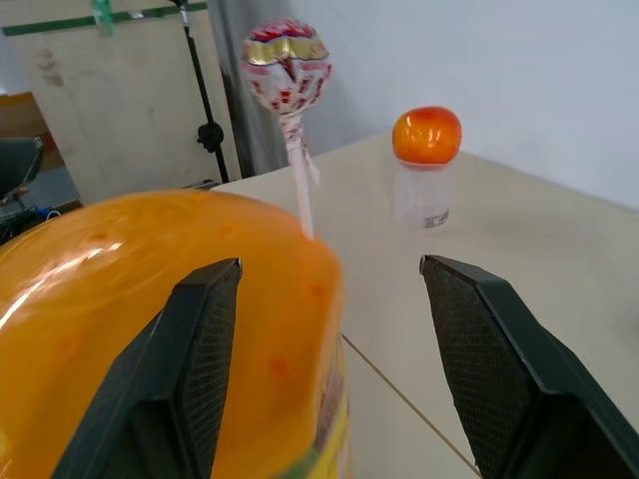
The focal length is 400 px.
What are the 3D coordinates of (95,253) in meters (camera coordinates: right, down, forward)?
(-0.085, 0.006, 0.151)

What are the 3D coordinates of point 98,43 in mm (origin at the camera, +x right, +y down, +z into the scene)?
(-492, -446, 890)

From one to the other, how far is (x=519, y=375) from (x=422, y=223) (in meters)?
0.439

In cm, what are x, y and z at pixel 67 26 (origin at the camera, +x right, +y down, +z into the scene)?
(-53.8, -46.4, 85.0)

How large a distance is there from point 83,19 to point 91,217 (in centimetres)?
94.5

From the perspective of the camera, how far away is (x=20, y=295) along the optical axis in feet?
0.454

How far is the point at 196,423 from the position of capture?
0.214ft

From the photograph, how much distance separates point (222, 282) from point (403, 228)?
1.401 ft

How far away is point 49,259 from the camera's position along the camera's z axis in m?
0.147

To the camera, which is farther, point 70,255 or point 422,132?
point 422,132

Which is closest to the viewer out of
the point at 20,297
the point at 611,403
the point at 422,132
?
the point at 611,403

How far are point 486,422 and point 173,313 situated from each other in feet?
0.196

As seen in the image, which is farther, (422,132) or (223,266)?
(422,132)

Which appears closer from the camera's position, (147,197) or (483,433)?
(483,433)

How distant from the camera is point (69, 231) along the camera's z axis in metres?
0.155

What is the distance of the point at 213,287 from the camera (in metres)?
0.079

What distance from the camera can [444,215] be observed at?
48.5 cm

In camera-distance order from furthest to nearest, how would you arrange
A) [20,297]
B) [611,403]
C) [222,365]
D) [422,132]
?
[422,132]
[20,297]
[222,365]
[611,403]

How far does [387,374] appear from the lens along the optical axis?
302mm

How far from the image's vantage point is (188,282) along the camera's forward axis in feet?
0.266

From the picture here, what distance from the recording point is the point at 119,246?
15.4 cm

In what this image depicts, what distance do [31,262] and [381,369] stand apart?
0.802ft

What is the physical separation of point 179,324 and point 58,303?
9.8 cm
